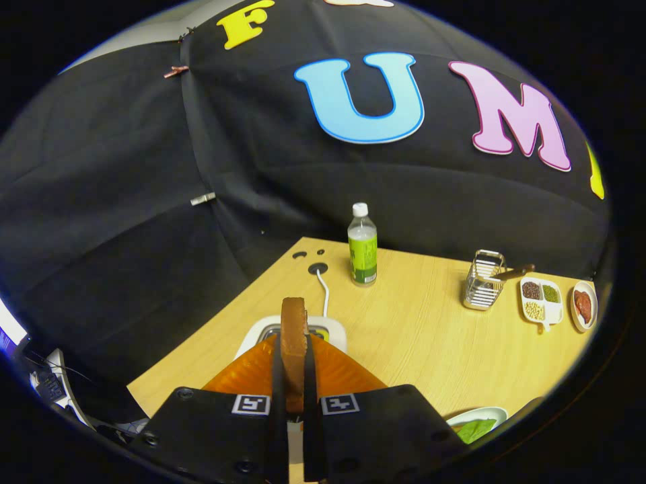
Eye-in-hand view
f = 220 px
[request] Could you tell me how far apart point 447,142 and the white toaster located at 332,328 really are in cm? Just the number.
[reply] 52.6
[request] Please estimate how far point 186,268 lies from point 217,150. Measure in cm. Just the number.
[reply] 56.9
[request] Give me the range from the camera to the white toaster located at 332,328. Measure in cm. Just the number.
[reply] 22.7
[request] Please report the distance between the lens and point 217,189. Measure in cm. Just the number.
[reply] 82.5
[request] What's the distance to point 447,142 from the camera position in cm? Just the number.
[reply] 42.2
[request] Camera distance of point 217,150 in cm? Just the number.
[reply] 74.5
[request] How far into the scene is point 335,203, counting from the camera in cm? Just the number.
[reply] 68.6
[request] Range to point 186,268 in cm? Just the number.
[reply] 75.4
